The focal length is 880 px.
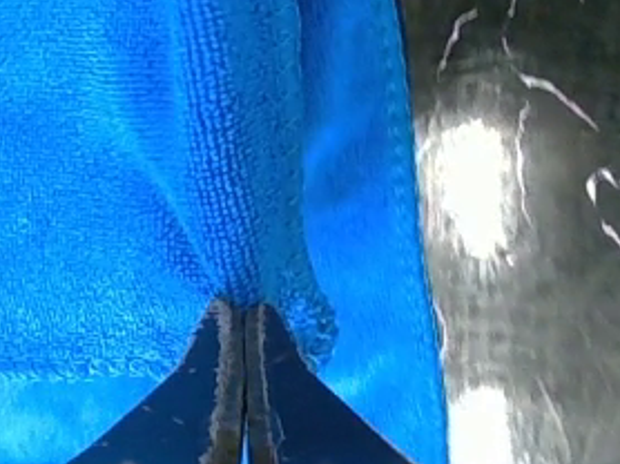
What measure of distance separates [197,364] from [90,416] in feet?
0.393

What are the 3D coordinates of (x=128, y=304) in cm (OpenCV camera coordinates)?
(-3.8, 1.5, 18.1)

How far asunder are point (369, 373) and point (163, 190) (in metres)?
0.065

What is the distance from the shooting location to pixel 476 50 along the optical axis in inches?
6.44

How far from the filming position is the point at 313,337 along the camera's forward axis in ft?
0.527

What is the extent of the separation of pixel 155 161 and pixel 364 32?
47 millimetres

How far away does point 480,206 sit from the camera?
7.11 inches

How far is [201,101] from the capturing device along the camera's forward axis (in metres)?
0.142

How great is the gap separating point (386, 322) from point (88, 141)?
75mm

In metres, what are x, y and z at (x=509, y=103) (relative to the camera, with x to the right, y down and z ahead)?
(0.038, -0.024, 0.168)

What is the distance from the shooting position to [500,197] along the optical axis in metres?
0.179

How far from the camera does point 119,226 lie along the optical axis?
0.578ft

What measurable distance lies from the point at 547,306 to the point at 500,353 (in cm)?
1.6

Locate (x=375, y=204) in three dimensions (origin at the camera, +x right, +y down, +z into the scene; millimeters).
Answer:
(13, -6, 179)

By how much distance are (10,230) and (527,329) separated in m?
0.114

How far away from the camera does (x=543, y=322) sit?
0.633 feet

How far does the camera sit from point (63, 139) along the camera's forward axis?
173 millimetres

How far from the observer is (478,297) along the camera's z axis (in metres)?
0.192
